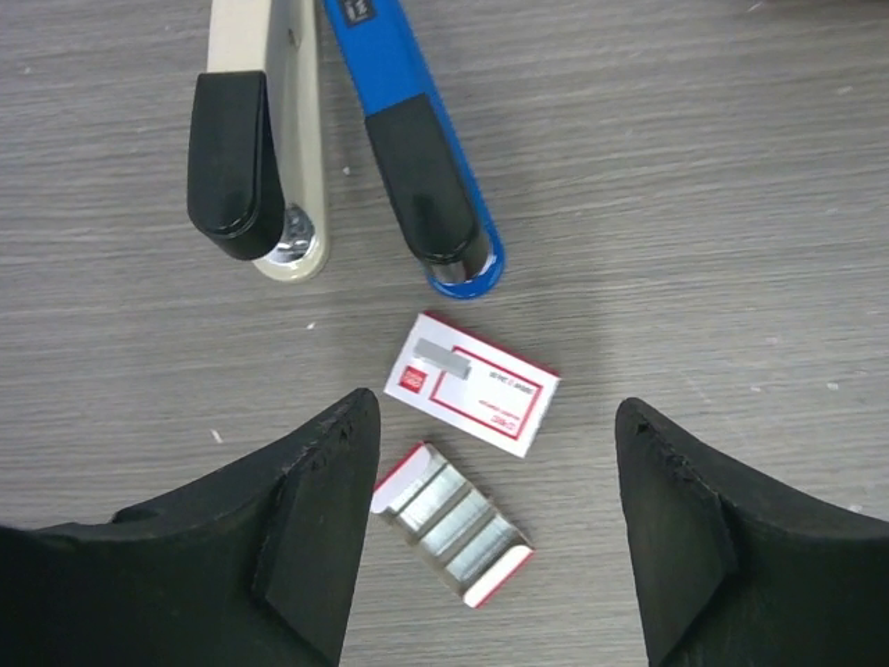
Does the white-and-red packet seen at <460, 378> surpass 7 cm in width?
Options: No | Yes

No

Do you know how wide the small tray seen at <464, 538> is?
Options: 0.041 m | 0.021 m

0.041 m

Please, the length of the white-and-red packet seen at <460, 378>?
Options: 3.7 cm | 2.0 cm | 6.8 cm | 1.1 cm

6.8 cm

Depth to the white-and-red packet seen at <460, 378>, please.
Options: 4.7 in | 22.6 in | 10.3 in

10.3 in

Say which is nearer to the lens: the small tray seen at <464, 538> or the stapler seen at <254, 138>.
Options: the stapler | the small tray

the stapler

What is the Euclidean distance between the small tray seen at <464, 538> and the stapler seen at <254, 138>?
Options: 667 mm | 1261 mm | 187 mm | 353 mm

187 mm

